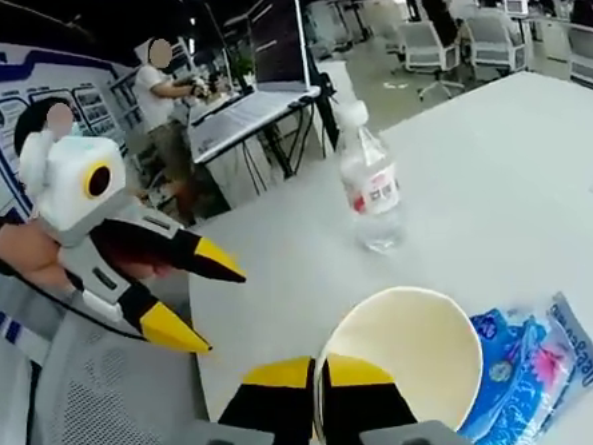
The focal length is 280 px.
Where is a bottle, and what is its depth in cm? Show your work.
Position in the image: (366, 163)
Edges: (344, 182), (394, 169)
Apparent span = sqrt((394 - 344)**2 + (182 - 169)**2) = 52 px
Real span ~ 5.2 cm
Depth = focal length * real span / apparent span = 280 * 5.2 / 52 = 28.0 cm
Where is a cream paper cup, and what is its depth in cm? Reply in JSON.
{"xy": [410, 332], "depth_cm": 11.0}
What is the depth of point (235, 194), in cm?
188.4
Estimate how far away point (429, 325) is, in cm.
10.9
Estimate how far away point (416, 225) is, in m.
0.344
